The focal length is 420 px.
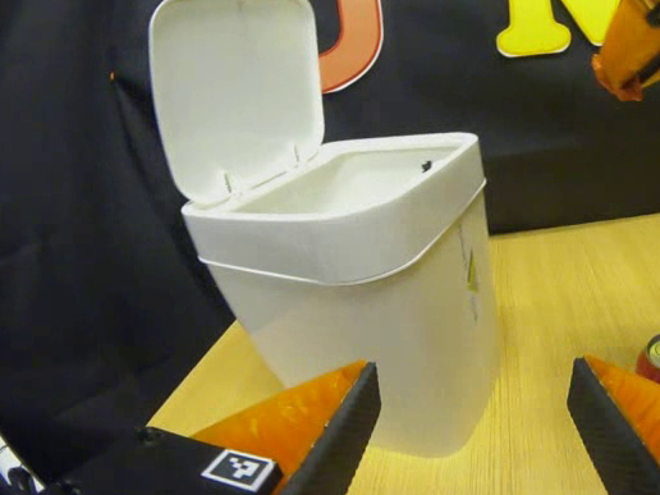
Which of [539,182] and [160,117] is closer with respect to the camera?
[160,117]

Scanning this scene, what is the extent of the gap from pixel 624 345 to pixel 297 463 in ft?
1.39

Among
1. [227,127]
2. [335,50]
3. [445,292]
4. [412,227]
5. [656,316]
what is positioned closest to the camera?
[412,227]

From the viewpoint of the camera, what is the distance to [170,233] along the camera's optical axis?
32.26 inches

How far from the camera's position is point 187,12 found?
255 mm

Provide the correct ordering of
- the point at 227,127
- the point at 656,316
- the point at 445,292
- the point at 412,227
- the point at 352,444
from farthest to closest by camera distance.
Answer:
the point at 656,316 > the point at 227,127 > the point at 445,292 > the point at 412,227 > the point at 352,444

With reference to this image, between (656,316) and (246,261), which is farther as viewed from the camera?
(656,316)

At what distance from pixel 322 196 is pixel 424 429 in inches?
10.35

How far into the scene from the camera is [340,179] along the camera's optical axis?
0.42 metres

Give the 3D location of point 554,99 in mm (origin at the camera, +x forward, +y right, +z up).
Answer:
(491, 315, 248)

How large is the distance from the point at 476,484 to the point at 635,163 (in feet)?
1.92

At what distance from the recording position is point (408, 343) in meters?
0.26

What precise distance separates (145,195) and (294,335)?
0.63 metres

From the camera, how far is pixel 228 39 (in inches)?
11.76

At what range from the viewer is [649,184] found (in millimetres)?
523

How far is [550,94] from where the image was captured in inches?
19.24

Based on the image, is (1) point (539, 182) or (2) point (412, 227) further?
(1) point (539, 182)

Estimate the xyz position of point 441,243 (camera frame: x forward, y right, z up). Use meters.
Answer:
(0.247, 0.069, 0.002)

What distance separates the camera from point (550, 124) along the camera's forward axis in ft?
1.68

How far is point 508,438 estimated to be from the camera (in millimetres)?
320

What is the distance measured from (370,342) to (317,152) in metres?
0.24

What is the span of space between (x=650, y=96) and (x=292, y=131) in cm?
52.2

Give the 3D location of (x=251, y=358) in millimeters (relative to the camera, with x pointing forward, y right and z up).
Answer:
(548, -118, -172)
